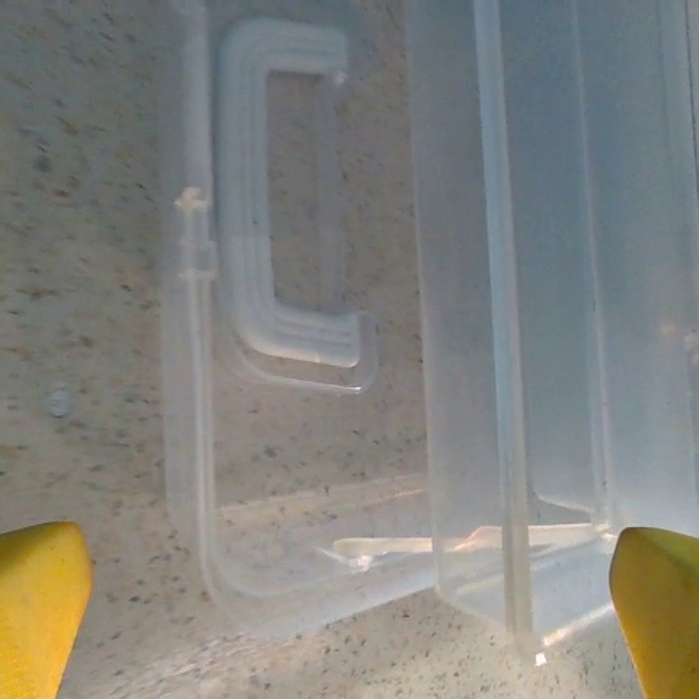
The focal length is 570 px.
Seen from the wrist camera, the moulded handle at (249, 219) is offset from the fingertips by 37mm left.
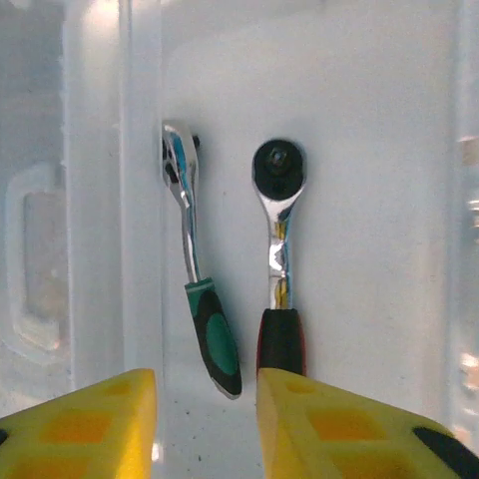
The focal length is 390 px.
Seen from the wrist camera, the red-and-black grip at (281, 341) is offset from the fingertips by 37mm right.
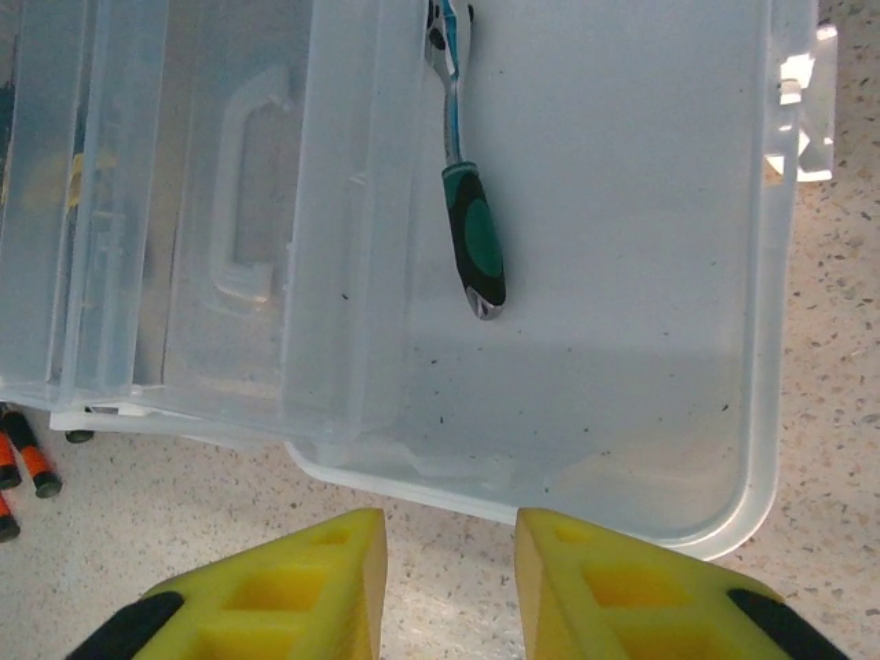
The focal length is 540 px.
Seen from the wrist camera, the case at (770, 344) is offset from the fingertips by 74mm right.
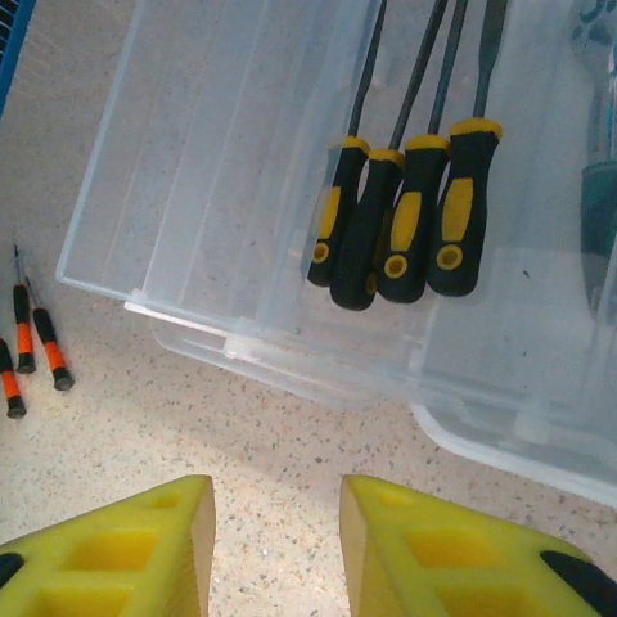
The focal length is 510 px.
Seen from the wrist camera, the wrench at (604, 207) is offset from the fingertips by 133mm right.
